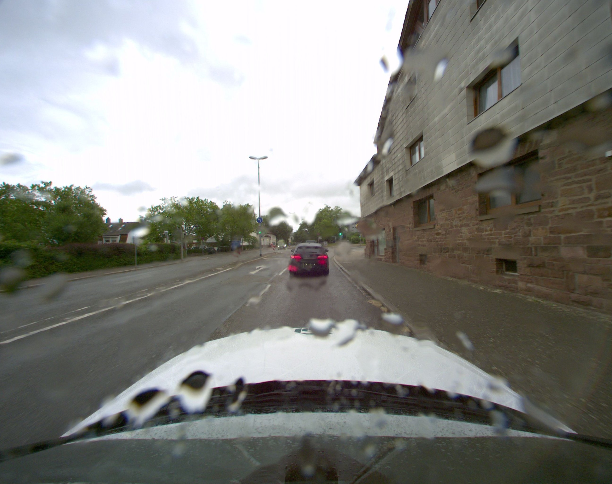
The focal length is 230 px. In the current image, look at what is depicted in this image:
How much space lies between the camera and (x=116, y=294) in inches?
276

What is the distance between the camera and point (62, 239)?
29.7m

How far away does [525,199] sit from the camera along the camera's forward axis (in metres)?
5.45

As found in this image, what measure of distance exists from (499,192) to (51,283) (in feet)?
59.1

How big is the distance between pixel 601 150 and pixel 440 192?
4.54 m

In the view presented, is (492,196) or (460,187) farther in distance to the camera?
(460,187)

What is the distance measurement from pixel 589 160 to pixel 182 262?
993 inches

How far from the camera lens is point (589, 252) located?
401cm

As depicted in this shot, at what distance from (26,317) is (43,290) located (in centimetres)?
582

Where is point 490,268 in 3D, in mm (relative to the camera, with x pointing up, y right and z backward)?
(-731, 4864, -6188)

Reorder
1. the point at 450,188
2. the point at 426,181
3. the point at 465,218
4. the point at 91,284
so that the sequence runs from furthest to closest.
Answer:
the point at 91,284 → the point at 426,181 → the point at 450,188 → the point at 465,218

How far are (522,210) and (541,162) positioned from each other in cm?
105

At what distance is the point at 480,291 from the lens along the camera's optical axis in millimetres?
5754

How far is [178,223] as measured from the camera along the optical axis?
145 ft

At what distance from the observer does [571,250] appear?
428cm

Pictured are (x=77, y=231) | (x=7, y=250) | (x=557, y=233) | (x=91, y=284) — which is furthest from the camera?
(x=77, y=231)

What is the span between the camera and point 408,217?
1115cm

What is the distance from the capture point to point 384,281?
8096 mm

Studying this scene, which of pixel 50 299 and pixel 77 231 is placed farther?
pixel 77 231

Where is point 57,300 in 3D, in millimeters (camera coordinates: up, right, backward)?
(-1691, -7212, -6539)

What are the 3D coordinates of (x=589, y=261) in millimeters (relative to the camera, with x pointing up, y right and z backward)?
(-352, 4909, -4029)

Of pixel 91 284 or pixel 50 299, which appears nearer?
pixel 50 299

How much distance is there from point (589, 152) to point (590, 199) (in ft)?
2.70
